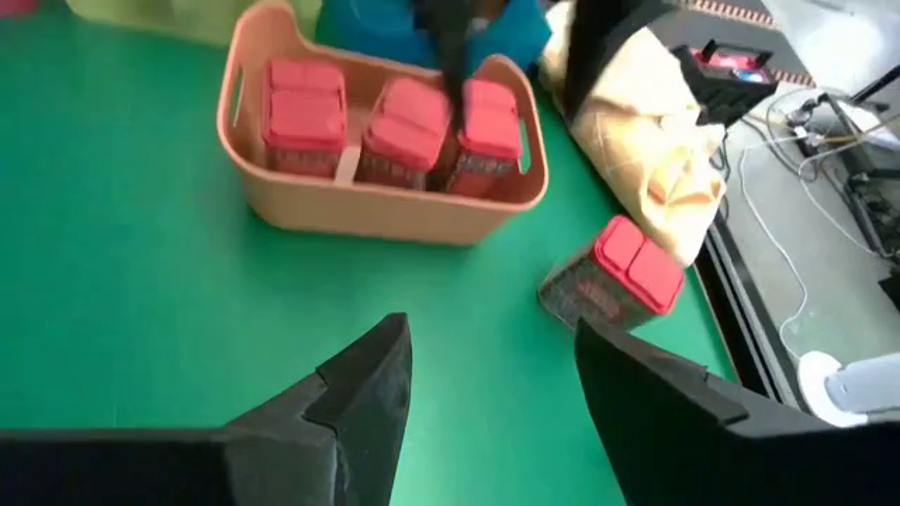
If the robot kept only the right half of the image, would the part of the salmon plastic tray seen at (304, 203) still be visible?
no
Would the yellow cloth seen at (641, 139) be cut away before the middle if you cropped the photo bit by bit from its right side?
yes
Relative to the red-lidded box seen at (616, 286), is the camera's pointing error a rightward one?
no
